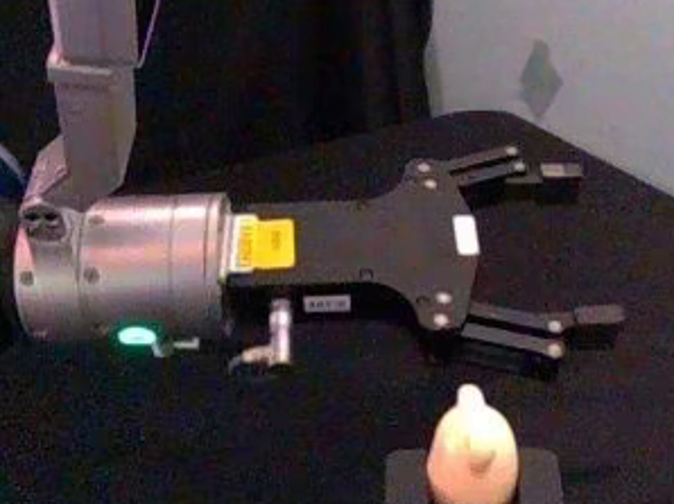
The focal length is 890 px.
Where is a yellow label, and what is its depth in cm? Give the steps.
Position in the image: (265, 240)
Endpoints: (238, 244), (295, 244)
Span in the image = 295 - 238 = 57 px
True span ~ 2.2 cm
Depth = focal length * true span / span in the image = 890 * 2.2 / 57 = 34.4 cm
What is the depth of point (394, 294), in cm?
33.2
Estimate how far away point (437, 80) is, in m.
1.00
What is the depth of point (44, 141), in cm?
88.0
